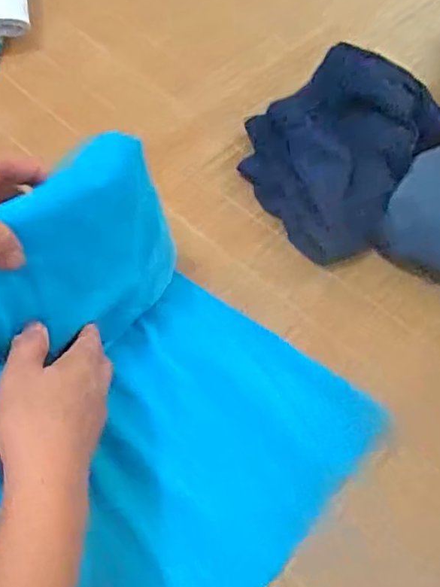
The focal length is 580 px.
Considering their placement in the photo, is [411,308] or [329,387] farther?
[411,308]

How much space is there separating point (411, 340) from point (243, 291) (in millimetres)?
152

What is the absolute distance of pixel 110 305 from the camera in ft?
1.455

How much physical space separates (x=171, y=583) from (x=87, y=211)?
0.264 metres

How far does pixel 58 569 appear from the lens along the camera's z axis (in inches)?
10.47

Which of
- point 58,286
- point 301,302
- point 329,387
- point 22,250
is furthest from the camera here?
point 301,302

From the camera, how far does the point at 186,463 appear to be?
439 mm

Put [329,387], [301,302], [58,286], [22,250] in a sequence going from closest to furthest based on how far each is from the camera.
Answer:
[22,250], [58,286], [329,387], [301,302]

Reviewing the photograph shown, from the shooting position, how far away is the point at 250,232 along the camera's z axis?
0.582m

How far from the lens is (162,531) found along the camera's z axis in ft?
1.335

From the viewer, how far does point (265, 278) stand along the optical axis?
55.3cm

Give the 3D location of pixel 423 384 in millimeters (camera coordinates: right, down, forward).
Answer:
(169, 77, 513)

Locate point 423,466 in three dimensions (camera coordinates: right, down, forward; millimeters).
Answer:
(157, 135, 475)

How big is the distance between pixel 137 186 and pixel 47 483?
9.80 inches

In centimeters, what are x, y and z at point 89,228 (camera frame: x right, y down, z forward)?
(-9.6, -4.8, 41.6)

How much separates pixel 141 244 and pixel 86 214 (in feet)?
0.237

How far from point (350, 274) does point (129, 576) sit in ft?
1.058

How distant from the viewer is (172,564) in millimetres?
397

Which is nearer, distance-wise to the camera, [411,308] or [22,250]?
[22,250]

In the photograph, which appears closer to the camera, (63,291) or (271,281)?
(63,291)

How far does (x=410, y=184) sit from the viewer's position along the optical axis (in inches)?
22.02

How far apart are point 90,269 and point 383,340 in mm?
267

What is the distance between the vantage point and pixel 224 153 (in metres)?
0.624
